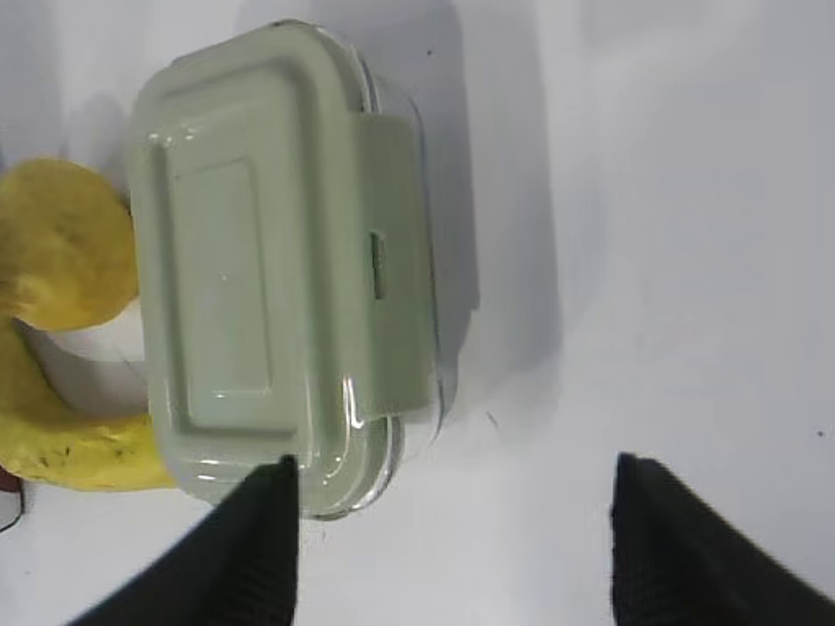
- To retreat from the pear, should a gripper at the image's centre head right or left in the picture? Return JSON.
- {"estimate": "right"}
- Which border of the image, left or right, is nearer to the pear? Return JSON.
- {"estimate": "left"}
- Suppose a half-photo thumbnail must exclude the part of the lunch box at (x=285, y=259). Which half, right or left, should it show? Return JSON.
- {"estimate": "right"}
